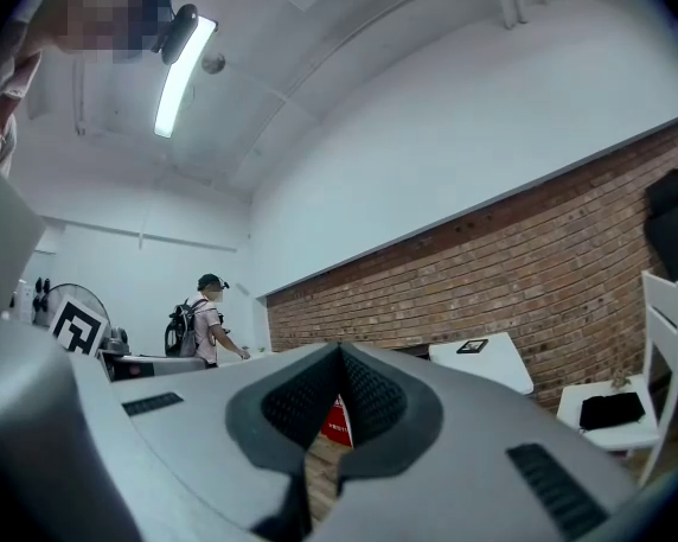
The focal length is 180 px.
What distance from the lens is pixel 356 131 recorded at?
1272 millimetres

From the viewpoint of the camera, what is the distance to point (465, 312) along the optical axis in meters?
0.858

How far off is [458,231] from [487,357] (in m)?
0.683

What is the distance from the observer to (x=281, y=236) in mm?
1882

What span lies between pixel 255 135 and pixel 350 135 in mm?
1253

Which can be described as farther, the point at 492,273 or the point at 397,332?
the point at 397,332

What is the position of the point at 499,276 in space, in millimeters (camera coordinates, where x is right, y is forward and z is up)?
(839, 748, -45)

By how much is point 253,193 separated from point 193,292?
1.771m

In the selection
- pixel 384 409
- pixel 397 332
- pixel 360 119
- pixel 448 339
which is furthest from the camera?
pixel 360 119

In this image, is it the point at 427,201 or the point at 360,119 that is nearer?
the point at 427,201

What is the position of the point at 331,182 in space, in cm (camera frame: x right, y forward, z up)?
(-6.9, 142.6, 76.2)

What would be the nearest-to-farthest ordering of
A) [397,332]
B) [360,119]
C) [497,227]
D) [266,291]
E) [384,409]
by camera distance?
[384,409] < [497,227] < [397,332] < [360,119] < [266,291]

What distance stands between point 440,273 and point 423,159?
2.301ft

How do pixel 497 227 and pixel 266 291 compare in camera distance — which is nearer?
pixel 497 227

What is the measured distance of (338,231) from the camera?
4.380ft

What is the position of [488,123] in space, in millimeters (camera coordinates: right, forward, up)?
(849, 629, 817)

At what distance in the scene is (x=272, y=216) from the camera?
2.081m

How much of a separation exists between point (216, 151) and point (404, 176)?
233.9cm

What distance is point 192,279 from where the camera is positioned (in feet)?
6.066

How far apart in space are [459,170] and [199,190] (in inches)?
122.78

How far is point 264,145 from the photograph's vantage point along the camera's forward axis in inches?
72.61

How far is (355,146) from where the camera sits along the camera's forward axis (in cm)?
127.0

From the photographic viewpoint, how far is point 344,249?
1.286m
